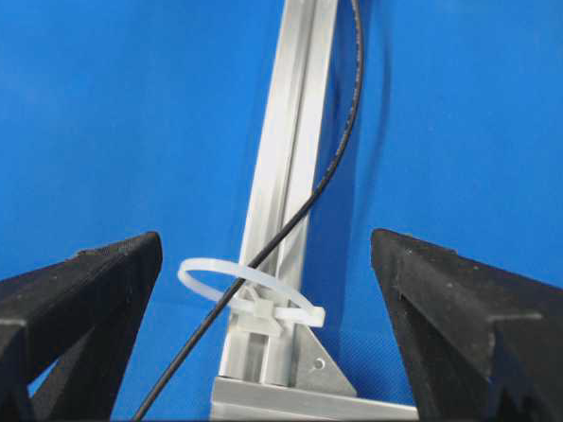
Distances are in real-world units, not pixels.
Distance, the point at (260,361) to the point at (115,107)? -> 16.9 centimeters.
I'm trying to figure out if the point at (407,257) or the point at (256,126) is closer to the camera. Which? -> The point at (407,257).
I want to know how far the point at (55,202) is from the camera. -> 31.8 centimeters.
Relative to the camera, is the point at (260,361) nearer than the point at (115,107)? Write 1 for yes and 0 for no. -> 1
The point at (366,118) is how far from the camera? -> 34.8 centimeters.
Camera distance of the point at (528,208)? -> 32.8 centimeters.
